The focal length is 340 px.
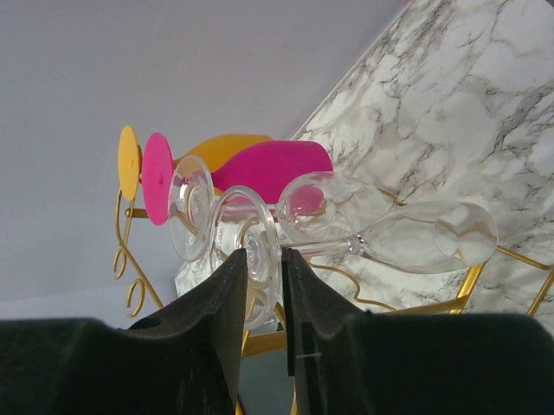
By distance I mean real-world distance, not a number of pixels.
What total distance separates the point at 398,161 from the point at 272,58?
0.236 metres

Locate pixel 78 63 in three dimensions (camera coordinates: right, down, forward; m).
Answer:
(-0.246, -0.179, 0.410)

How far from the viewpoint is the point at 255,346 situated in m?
0.191

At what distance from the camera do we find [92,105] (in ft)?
1.537

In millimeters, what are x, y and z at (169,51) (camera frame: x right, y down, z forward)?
(-142, -204, 433)

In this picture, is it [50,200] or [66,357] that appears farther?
[50,200]

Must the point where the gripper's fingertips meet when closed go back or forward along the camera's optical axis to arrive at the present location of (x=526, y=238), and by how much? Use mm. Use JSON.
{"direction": "forward", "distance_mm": 206}

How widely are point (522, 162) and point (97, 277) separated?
104.1 centimetres

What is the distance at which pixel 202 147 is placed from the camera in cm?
39.0

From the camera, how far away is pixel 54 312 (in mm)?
958

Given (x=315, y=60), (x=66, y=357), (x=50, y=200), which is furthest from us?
(x=50, y=200)

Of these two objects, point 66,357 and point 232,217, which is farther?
point 232,217

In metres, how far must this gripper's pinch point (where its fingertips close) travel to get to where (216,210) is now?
0.048

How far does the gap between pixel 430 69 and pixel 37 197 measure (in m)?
0.671

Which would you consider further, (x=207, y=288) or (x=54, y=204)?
(x=54, y=204)

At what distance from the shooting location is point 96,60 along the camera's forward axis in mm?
413

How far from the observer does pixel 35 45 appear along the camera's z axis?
0.377m

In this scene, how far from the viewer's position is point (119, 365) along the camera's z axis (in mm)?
42

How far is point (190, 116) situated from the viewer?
54.6 cm

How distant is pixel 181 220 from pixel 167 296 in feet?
3.368

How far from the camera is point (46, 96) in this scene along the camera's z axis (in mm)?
435

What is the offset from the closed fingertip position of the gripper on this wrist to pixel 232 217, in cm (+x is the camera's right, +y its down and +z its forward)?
(-1.8, -1.6, 2.5)

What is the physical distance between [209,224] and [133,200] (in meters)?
0.185

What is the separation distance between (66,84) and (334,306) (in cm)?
48.7

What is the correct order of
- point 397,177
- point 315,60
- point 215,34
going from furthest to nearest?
point 315,60 > point 397,177 > point 215,34

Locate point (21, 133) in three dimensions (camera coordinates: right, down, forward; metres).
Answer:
(-0.364, -0.108, 0.472)

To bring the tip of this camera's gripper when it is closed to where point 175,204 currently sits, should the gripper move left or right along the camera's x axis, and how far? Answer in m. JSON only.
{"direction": "left", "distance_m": 0.064}
